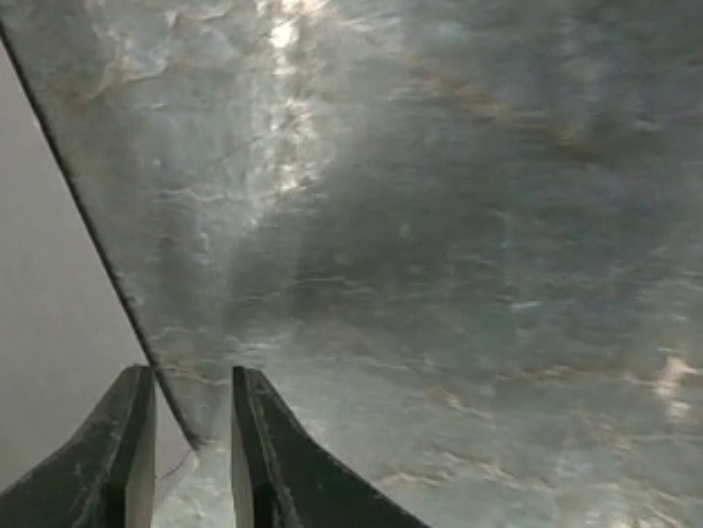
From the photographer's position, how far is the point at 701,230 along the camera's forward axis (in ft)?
0.433

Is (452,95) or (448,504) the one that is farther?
(448,504)

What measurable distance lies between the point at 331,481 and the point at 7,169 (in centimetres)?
8.8

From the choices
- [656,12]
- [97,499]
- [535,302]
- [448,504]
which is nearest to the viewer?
[97,499]

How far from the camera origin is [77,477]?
0.092m

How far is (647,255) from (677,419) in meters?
0.028

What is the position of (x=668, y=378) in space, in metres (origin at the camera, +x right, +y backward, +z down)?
(0.048, -0.143, 0.018)

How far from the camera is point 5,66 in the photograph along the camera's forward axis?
0.149 m

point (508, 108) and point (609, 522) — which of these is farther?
point (609, 522)

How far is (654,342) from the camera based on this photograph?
0.141 metres

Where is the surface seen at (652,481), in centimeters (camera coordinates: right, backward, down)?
(4.8, -15.2, 3.5)

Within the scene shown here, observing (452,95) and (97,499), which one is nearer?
(97,499)

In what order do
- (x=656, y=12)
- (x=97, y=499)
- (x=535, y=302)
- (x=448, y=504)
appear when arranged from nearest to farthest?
1. (x=97, y=499)
2. (x=656, y=12)
3. (x=535, y=302)
4. (x=448, y=504)

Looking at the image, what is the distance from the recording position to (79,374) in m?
0.158

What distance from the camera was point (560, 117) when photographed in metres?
0.130

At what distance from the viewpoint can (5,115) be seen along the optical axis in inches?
5.83

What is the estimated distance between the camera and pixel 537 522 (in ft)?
0.533

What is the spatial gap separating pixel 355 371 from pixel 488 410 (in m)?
0.023

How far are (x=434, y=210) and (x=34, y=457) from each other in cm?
8.1

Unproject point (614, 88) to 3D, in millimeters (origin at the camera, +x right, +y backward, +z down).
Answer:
(35, -127, -24)

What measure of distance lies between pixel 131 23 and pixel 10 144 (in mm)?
31

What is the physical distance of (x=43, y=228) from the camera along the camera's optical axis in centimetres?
15.3

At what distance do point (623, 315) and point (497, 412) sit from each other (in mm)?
27
